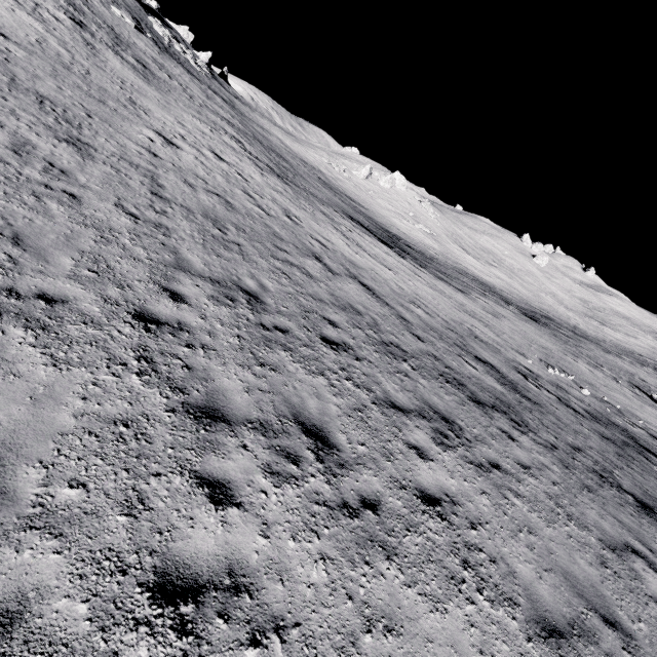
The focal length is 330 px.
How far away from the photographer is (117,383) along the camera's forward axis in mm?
4520

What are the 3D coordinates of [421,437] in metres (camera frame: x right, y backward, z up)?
(1.98, -7.01, -2.33)

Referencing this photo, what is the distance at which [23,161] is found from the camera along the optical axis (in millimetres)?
7734

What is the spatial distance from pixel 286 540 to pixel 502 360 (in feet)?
46.3

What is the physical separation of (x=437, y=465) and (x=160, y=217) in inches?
366

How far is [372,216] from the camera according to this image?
40031 millimetres

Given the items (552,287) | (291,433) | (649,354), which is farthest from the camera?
(552,287)

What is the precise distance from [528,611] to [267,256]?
396 inches

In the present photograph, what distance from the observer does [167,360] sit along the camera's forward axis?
17.3 ft

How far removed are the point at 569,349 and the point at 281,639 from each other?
109ft

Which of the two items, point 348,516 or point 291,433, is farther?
point 291,433

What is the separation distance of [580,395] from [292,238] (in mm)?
16692

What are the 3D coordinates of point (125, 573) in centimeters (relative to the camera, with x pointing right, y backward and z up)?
(-187, -303, -225)

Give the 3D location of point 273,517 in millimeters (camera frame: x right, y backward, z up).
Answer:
(-686, -4102, -2365)

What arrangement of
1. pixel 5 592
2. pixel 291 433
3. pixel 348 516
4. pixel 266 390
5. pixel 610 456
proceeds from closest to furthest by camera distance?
pixel 5 592
pixel 348 516
pixel 291 433
pixel 266 390
pixel 610 456

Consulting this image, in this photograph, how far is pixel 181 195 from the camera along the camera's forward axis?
11.0 metres

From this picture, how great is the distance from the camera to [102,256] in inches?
256

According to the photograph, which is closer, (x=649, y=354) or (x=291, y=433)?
(x=291, y=433)

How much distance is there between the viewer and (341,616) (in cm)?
361

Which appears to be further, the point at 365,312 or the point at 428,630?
the point at 365,312

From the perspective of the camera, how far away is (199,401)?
495cm

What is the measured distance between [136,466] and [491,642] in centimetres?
495

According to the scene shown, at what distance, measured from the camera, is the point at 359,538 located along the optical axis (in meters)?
4.45
